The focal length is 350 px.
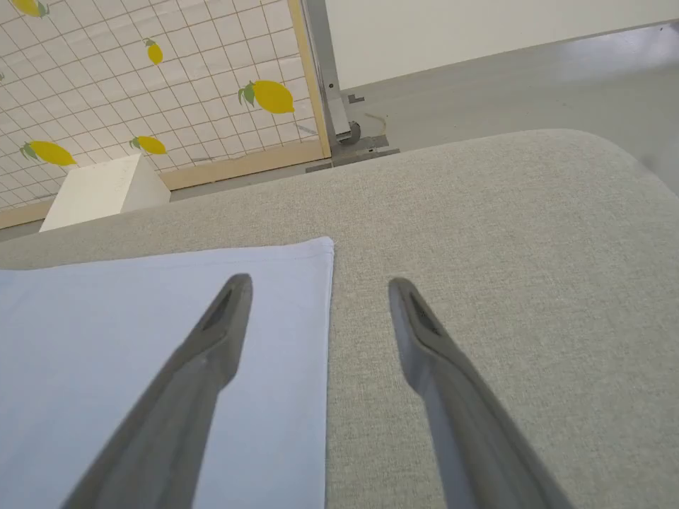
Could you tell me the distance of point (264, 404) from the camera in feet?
0.786

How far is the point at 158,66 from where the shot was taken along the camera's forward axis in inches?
27.35

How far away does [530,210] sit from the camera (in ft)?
1.046

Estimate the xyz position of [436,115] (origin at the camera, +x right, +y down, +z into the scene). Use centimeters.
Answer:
(26.3, -37.6, 96.9)

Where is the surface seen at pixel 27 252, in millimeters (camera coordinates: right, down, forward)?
(-379, -3, 385)

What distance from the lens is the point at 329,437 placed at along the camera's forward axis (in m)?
0.225

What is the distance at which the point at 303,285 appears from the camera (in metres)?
0.293

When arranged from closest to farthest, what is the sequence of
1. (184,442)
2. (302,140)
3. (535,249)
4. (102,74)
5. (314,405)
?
(184,442) < (314,405) < (535,249) < (102,74) < (302,140)

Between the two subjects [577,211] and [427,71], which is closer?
[577,211]

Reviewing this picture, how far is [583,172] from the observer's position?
34.4 centimetres

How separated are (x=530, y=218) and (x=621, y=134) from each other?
2.552 ft

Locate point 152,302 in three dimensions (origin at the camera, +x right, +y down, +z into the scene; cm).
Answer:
(-17.0, 4.4, 30.4)

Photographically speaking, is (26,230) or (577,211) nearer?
(577,211)

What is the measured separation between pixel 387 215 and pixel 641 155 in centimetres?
80.4

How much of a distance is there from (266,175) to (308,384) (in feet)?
2.596

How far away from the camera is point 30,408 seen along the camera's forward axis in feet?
0.842

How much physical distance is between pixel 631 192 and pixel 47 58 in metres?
0.979

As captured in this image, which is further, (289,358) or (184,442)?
(289,358)

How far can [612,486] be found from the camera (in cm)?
20.3

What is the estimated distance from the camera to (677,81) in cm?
93.8

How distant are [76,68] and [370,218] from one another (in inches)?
29.93

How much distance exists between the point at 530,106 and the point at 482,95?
0.425 ft

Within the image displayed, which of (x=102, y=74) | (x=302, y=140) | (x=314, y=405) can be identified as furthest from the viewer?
(x=302, y=140)
